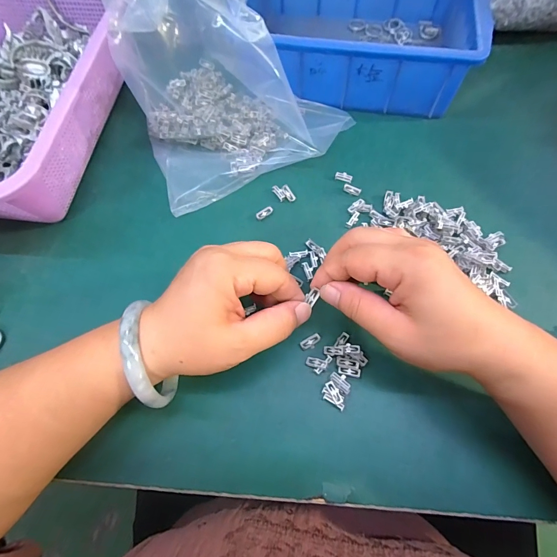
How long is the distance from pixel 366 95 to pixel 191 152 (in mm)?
195

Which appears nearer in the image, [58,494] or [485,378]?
[485,378]

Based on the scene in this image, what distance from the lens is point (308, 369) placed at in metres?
0.250

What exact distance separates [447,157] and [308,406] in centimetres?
28.1

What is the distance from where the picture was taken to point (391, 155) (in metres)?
0.341

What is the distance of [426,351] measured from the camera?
7.02 inches

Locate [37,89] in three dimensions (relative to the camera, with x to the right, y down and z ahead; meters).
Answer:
(-0.240, -0.188, 0.325)

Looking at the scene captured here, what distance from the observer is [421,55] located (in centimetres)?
29.8

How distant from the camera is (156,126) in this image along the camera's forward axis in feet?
1.108

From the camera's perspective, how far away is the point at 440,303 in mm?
169

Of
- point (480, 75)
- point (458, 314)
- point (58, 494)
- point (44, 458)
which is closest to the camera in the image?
point (458, 314)

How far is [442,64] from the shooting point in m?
0.301

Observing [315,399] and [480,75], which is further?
[480,75]

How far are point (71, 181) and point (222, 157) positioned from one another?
14.5 cm

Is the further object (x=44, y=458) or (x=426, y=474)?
(x=426, y=474)

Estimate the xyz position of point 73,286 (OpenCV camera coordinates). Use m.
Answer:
(-0.179, 0.007, 0.285)

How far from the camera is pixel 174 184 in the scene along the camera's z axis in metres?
0.316

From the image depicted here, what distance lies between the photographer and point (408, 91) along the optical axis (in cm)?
33.0

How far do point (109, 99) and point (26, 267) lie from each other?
20.1 centimetres

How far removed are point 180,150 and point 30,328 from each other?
0.712 feet

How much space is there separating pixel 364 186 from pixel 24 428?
1.035 feet

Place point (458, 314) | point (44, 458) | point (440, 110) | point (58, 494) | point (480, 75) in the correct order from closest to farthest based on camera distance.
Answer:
1. point (458, 314)
2. point (44, 458)
3. point (440, 110)
4. point (480, 75)
5. point (58, 494)

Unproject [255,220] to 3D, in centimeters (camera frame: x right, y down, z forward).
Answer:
(-2.1, -5.4, 30.6)
